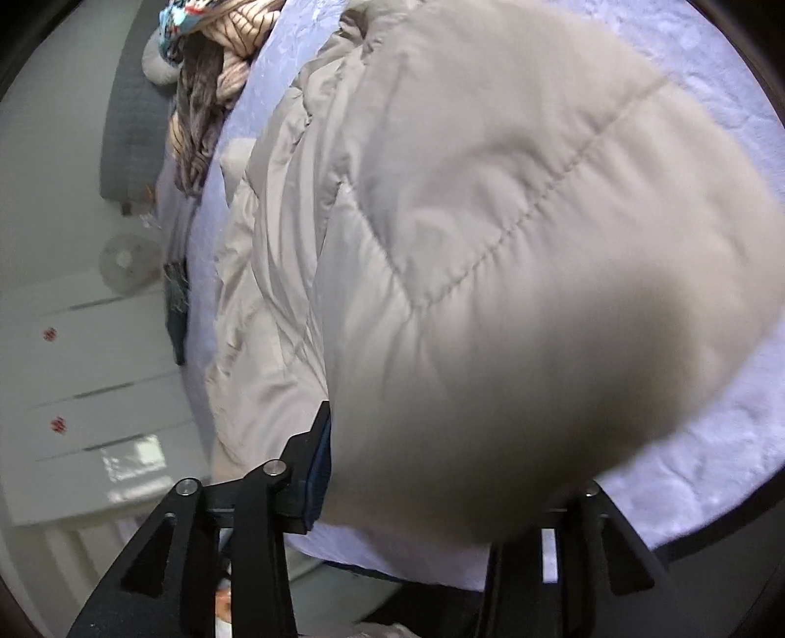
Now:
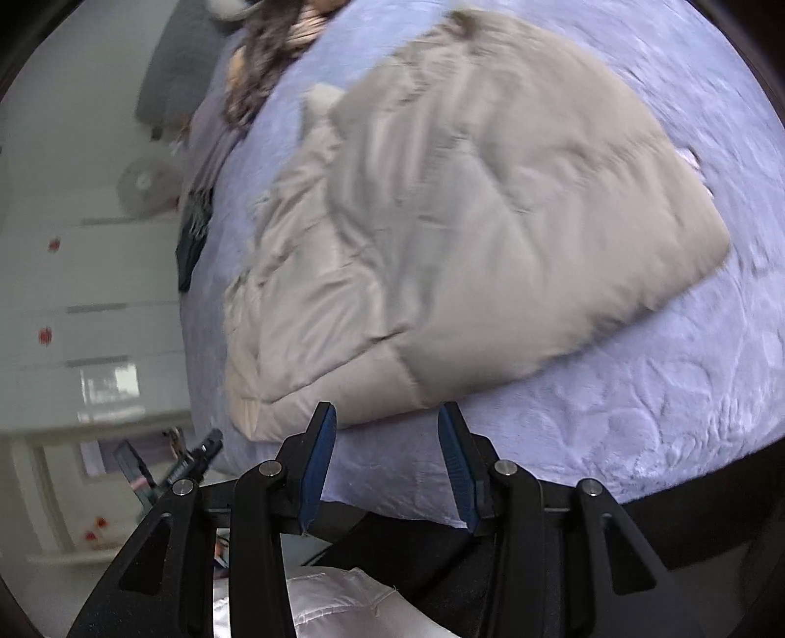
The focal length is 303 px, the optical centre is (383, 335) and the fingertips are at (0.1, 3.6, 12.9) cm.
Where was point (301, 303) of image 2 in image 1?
[257, 403]
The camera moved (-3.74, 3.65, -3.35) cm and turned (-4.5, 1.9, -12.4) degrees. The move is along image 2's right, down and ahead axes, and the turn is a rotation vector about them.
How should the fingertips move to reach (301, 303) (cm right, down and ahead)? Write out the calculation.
Match in image 1: (257, 403)
Lens distortion: too large to triangulate
Depth by eye ≈ 23.2 cm
Right of the camera ≈ -6.5 cm
Down from the camera ≈ -2.6 cm
Offset = (right, down, depth) − fingertips = (-6.5, -2.6, 23.2) − (0.1, 3.6, 12.9) = (-6.6, -6.2, 10.3) cm
Between the fingers? no
